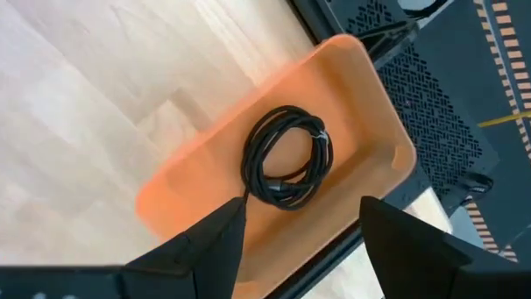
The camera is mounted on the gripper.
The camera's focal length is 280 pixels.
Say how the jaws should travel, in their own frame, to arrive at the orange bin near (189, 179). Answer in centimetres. left by 8.3, down by 4.6 and forward by 12.6
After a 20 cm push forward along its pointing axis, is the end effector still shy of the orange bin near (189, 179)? Nope
